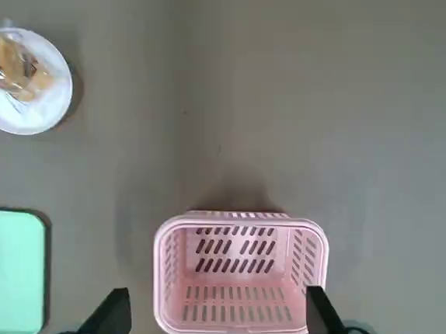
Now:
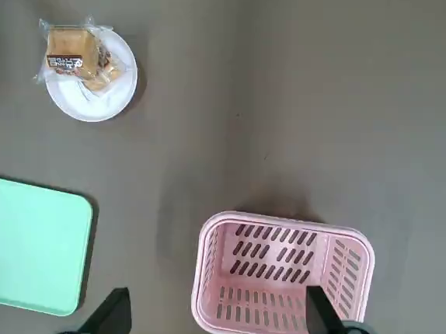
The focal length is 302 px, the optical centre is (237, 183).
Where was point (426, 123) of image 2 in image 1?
[371, 104]
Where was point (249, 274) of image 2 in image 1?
[214, 270]
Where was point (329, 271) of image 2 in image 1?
[291, 258]
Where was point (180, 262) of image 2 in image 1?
[144, 267]
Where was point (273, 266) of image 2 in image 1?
[238, 260]
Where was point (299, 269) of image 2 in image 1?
[263, 260]
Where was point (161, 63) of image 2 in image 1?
[96, 65]
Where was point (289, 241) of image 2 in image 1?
[250, 234]
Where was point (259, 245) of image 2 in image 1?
[221, 240]
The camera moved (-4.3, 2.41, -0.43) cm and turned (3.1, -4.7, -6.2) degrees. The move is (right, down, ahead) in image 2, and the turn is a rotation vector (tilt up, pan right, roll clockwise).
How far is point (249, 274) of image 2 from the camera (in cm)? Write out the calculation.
Same point in image 1: (214, 270)
Lens distortion: small
With the camera's turn undone = (214, 270) rotated by (-3.1, 4.7, 6.2) degrees = (228, 286)
Disparity in x = 228 - 249 = -21 px
Pixels from centre = 228 - 237 = -9 px
Depth = (focal length * move right - pixels from centre * move ahead) / disparity = (302 * (-4.3) - (-9) * (-0.43)) / (-21) = (-1298.6 - 3.87) / (-21) = -1302.47 / (-21) = 62.0 cm
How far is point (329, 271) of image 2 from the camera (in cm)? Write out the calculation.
Same point in image 1: (291, 258)
Lens distortion: small
With the camera's turn undone = (291, 258) rotated by (-3.1, 4.7, 6.2) degrees = (308, 284)
Disparity in x = 308 - 329 = -21 px
Pixels from centre = 308 - 237 = 71 px
Depth = (focal length * move right - pixels from centre * move ahead) / disparity = (302 * (-4.3) - 71 * (-0.43)) / (-21) = (-1298.6 - (-30.53)) / (-21) = -1268.07 / (-21) = 60.4 cm
